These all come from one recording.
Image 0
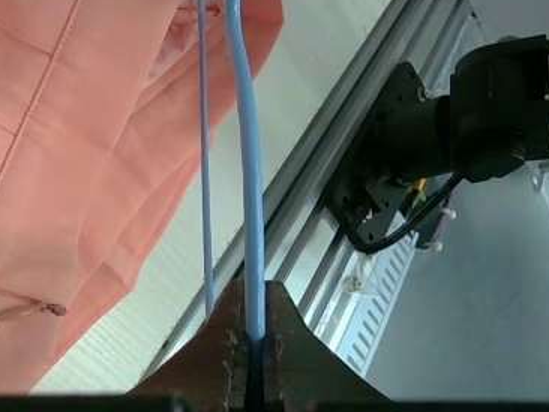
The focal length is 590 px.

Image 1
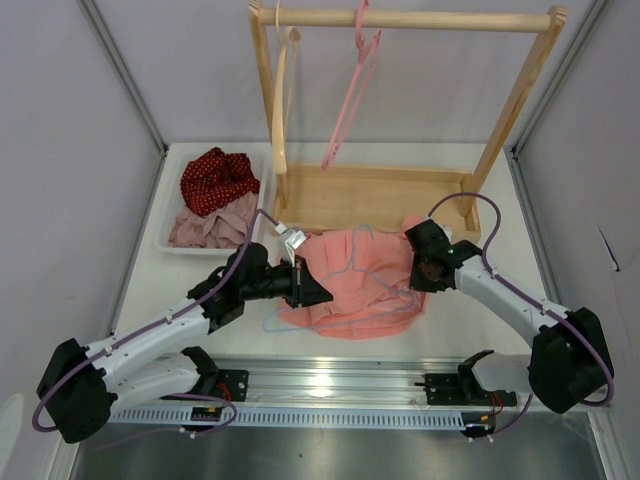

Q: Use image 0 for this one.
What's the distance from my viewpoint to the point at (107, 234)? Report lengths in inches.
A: approx. 11.7 inches
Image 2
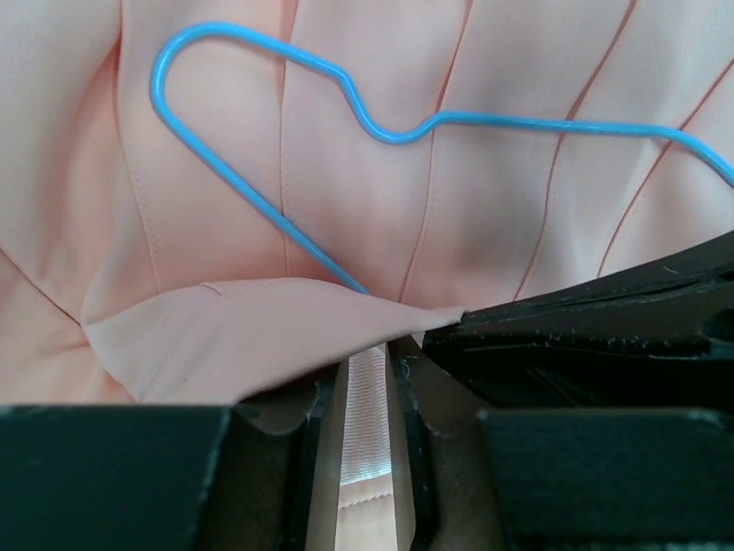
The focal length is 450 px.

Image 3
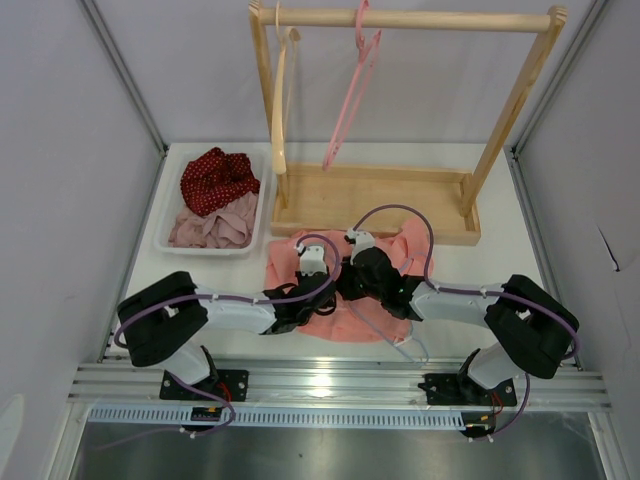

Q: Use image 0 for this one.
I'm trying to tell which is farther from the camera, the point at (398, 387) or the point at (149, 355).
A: the point at (398, 387)
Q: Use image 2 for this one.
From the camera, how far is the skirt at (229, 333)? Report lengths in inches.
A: approx. 4.8 inches
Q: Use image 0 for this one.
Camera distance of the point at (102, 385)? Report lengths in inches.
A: approx. 11.9 inches
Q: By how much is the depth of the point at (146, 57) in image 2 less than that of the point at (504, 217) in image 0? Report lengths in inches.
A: 22.2 inches
